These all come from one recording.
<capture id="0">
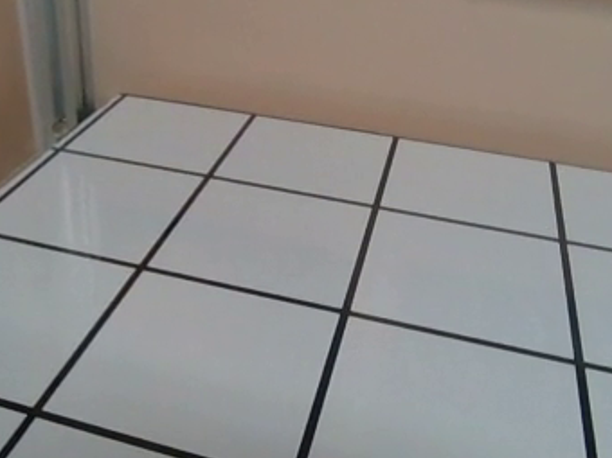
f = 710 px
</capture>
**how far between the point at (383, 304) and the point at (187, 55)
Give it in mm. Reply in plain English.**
Best guess: 265 mm.

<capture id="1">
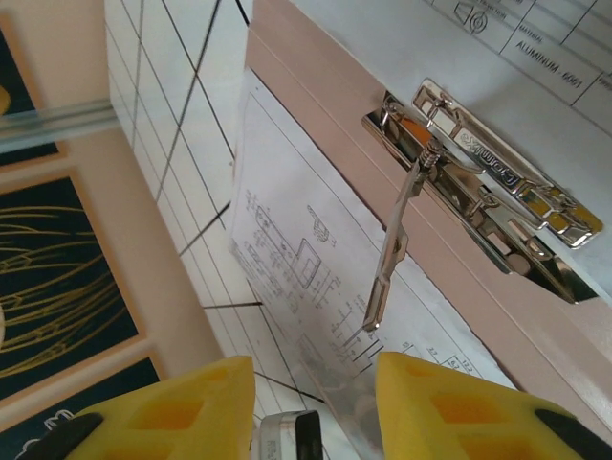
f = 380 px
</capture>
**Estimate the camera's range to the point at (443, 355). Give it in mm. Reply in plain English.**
Its depth is about 179 mm.

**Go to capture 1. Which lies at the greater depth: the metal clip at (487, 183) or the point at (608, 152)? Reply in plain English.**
Farther: the metal clip at (487, 183)

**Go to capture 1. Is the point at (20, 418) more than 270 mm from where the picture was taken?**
Yes

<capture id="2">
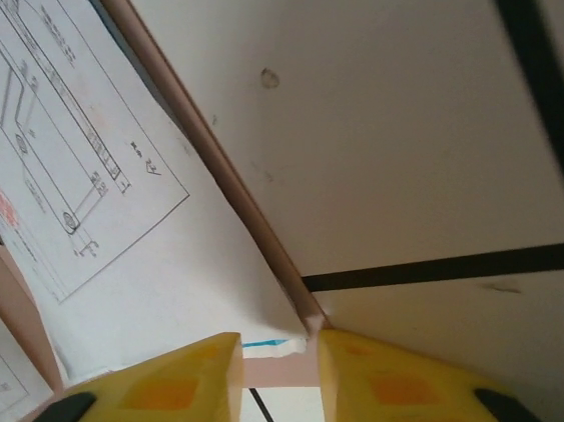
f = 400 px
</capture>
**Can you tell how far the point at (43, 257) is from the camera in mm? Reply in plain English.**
Depth: 199 mm.

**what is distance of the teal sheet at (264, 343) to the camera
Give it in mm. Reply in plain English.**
That's 107 mm.

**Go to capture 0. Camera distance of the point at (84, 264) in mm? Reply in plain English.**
The point at (84, 264) sits about 337 mm away.

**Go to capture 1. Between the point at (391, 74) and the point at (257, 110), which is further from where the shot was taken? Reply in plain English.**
My answer is the point at (257, 110).

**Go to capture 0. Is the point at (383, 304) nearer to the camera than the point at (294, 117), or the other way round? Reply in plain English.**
The point at (383, 304), it seems.

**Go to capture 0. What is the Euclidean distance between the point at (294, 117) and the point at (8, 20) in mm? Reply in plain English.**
207 mm or so.

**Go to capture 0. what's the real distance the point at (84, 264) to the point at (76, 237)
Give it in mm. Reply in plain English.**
Roughly 25 mm.

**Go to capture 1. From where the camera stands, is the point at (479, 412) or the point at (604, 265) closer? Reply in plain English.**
Should be the point at (479, 412).

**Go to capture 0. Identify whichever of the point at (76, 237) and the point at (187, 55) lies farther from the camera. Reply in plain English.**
The point at (187, 55) is farther.

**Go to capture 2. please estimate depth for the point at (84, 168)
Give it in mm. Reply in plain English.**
It's 128 mm away.

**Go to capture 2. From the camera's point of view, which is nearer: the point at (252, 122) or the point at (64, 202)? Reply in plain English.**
The point at (252, 122) is nearer the lens.

